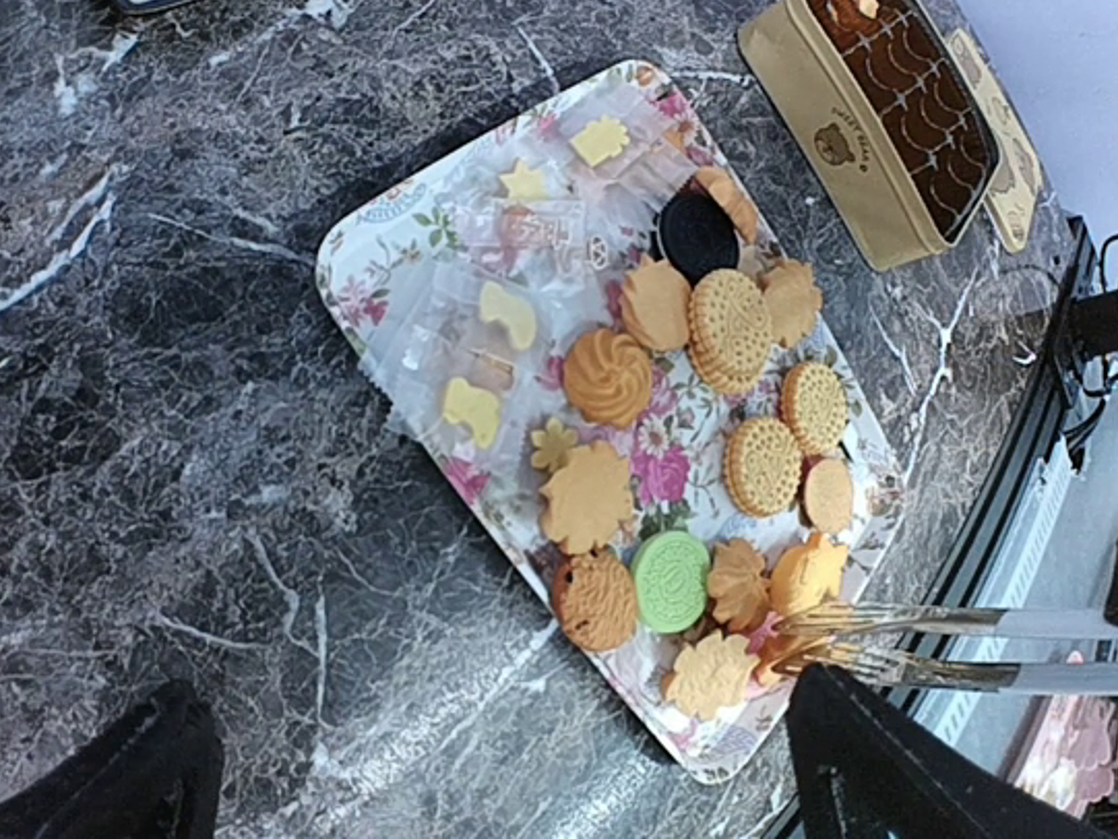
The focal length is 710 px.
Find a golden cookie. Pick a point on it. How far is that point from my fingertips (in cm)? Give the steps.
Where the fingertips would meet: at (507, 721), depth ≈ 9.2 cm
Golden cookie: at (606, 368), depth ≈ 27.9 cm
Forward = object depth - fingertip depth = 27.9 - 9.2 = 18.7 cm
Right of the fingertips ≈ 4.3 cm
Down from the fingertips ≈ -4.5 cm
Total distance = sqrt(forward^2 + right^2 + down^2) = sqrt(18.7^2 + 4.3^2 + (-4.5)^2) = 19.7 cm
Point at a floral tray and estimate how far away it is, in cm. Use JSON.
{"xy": [381, 240], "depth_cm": 26.2}
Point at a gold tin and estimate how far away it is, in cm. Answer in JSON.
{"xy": [868, 89], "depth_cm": 36.2}
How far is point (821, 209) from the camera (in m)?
0.392
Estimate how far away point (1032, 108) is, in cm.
62.2
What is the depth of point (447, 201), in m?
0.277
